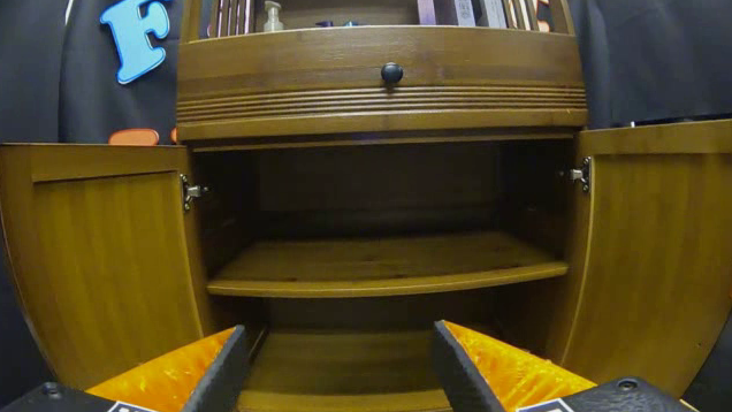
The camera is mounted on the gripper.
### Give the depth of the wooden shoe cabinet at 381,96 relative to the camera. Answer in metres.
0.407 m

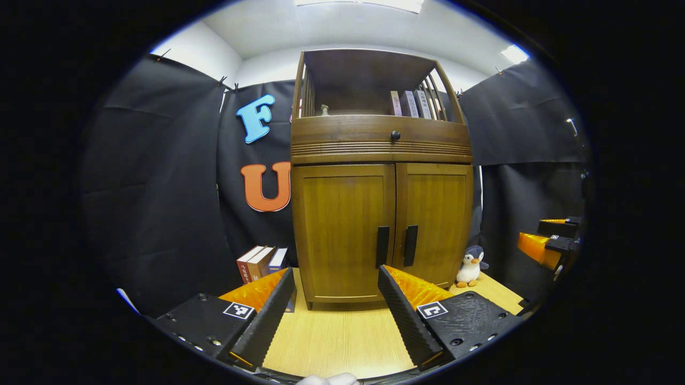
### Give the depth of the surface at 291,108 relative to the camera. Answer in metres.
0.838 m

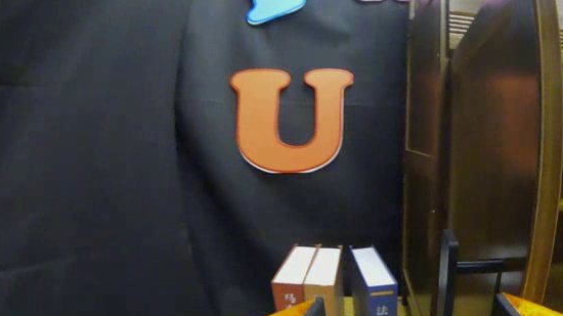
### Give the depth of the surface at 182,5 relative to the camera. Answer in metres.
0.750 m

